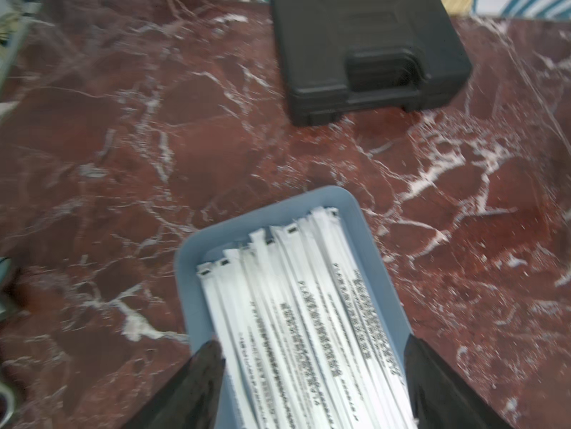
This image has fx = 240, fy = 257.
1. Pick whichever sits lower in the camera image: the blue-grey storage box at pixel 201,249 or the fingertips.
The fingertips.
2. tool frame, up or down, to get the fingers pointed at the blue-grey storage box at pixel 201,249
Down.
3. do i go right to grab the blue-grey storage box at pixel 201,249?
Nope.
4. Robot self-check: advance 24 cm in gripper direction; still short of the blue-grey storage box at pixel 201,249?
Nope.
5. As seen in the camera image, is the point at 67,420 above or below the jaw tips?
Below.
